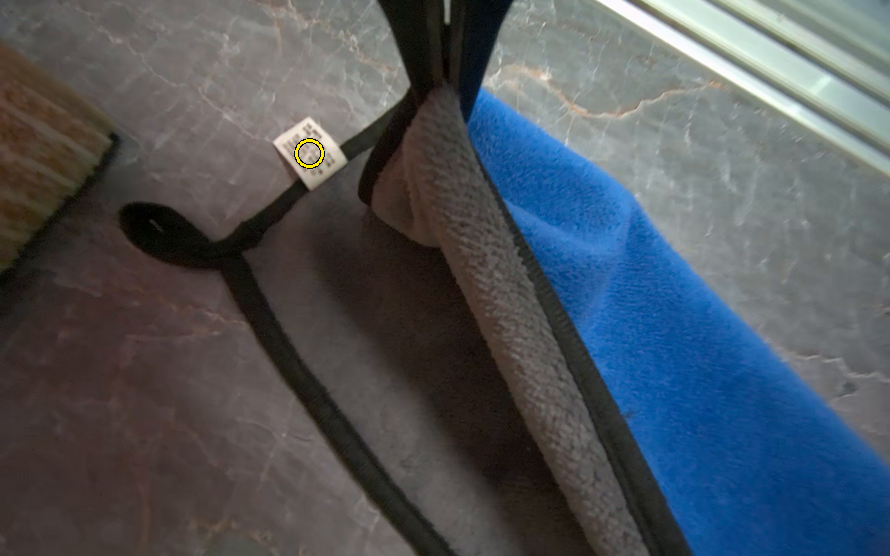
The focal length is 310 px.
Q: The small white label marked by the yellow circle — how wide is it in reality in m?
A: 0.023
